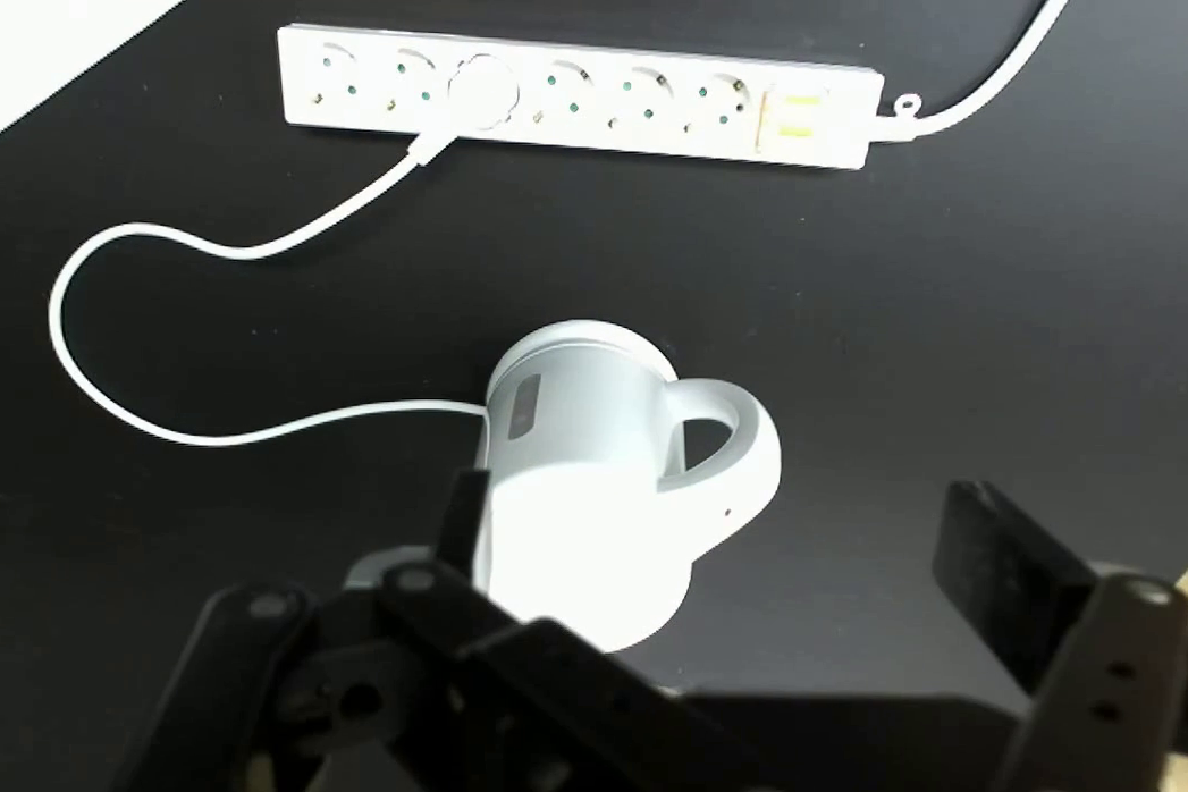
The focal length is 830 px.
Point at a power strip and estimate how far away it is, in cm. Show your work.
Position in the image: (370, 81)
Opposite edges: (282, 73), (874, 120)
Apparent size = sqrt((874 - 282)^2 + (120 - 73)^2) = 594 px
True size ≈ 32.5 cm
Distance from the camera = focal length * true size / apparent size = 830 * 32.5 / 594 = 45.4 cm
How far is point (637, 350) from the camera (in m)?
0.540
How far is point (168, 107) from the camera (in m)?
0.498
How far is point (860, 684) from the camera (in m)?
0.700
